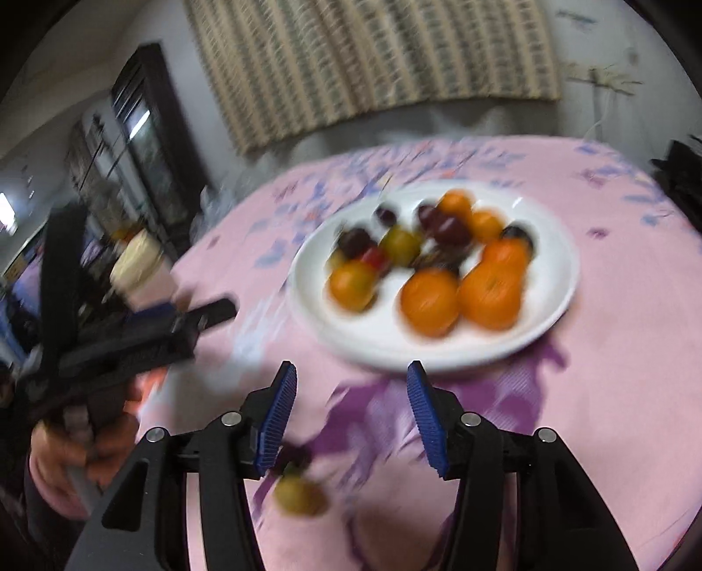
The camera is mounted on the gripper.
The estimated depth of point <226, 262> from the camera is 38.9 centimeters.
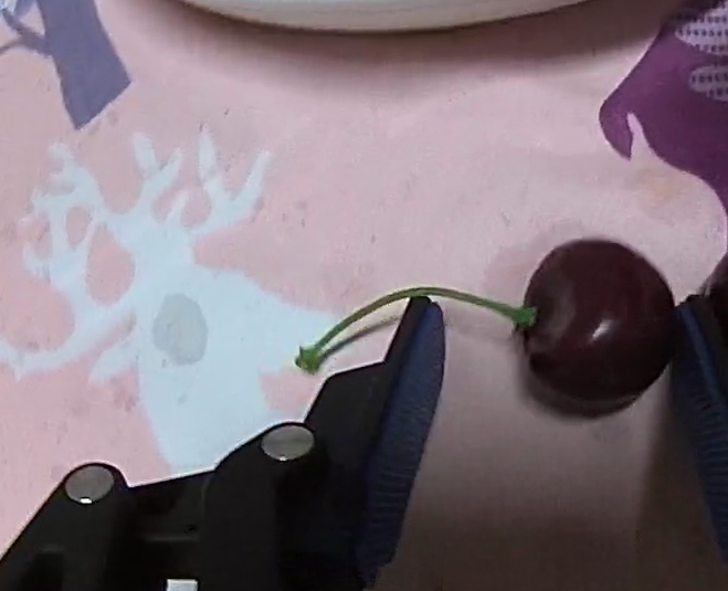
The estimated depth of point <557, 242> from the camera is 13.4 centimeters.
